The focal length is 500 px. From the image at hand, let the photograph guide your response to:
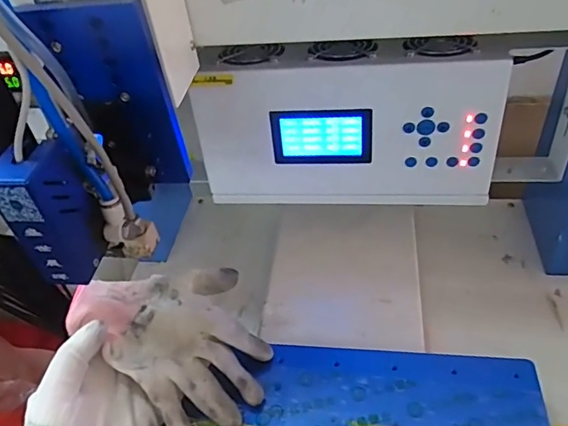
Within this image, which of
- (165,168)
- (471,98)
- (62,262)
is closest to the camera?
(62,262)

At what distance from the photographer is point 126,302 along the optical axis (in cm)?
39.4

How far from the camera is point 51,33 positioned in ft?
0.973

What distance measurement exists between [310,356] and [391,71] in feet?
0.785

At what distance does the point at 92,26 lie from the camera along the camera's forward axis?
29.1cm

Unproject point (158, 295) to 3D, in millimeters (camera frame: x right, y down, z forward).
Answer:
(-102, 67, 402)

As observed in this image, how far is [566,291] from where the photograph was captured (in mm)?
472

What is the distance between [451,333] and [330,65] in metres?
0.261

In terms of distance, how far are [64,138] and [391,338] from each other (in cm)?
30.2

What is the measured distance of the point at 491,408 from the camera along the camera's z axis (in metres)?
0.359

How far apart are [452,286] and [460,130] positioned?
162 millimetres

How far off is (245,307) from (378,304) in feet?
0.442

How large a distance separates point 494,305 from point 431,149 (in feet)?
0.546

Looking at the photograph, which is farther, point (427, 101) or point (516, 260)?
point (516, 260)

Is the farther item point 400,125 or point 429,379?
point 400,125

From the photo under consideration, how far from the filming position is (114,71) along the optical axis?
31.2cm

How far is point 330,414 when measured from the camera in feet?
1.201

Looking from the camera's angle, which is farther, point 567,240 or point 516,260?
point 516,260

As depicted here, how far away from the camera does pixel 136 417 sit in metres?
0.352

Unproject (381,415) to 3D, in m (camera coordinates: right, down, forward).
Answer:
(0.071, 0.148, 0.362)

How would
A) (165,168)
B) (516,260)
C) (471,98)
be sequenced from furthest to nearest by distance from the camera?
(516,260) > (471,98) > (165,168)

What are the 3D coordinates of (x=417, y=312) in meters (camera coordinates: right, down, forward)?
(0.119, 0.089, 0.442)

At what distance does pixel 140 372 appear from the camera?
358mm
